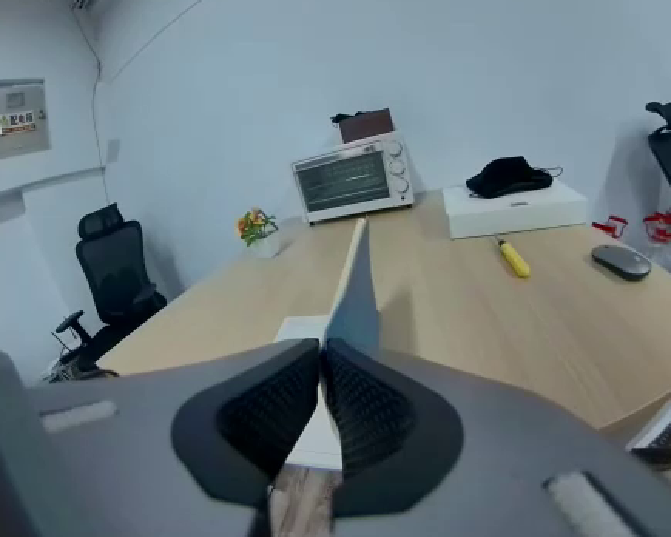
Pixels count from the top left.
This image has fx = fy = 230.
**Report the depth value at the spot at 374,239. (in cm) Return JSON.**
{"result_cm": 61.1}

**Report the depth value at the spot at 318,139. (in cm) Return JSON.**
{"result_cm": 95.2}

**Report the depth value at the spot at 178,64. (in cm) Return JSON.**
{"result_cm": 86.1}

